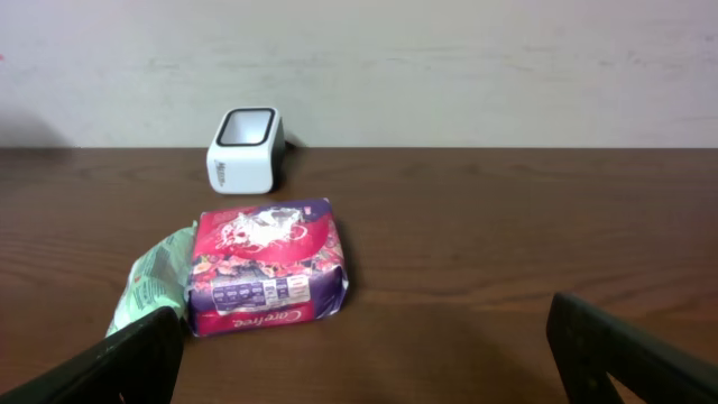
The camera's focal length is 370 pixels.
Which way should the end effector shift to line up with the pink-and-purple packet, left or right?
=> left
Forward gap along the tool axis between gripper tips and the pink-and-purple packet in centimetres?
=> 15.9
